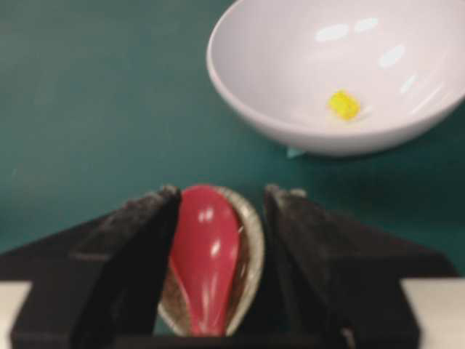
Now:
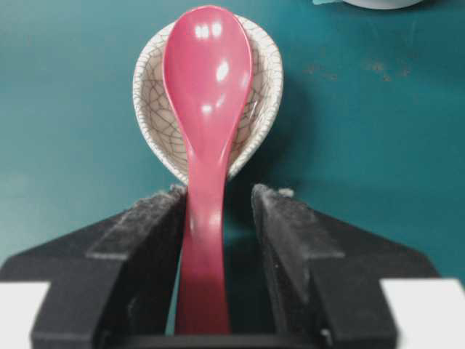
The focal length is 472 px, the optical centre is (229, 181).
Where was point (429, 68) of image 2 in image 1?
[389, 209]
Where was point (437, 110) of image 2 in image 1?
hidden
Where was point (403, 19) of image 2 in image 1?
[364, 164]
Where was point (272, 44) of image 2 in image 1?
[252, 216]
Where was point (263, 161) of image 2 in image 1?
[256, 310]
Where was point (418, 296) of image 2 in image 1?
on the gripper
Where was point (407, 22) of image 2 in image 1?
[368, 166]
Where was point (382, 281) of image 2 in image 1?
on the gripper
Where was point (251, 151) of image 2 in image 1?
[241, 315]
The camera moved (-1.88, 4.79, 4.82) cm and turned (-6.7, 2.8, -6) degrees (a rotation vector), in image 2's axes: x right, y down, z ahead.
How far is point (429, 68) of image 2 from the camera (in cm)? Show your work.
Match in image 1: (389, 209)
Lens distortion: small
Without the rotation = (389, 209) rotated by (6.7, -2.8, 6) degrees = (363, 169)
Parallax in y = 169 - 68 = 101 px
Pixels from centre = 169 - 181 = -12 px
Depth = (focal length × move down - pixels from centre × move ahead) / parallax = (472 × 4.79 - (-12) × 4.82) / 101 = (2260.88 - (-57.84)) / 101 = 2318.72 / 101 = 23.0 cm
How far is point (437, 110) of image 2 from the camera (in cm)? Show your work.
Match in image 1: hidden, so can't triangulate
Depth by eye ≈ 21.5 cm
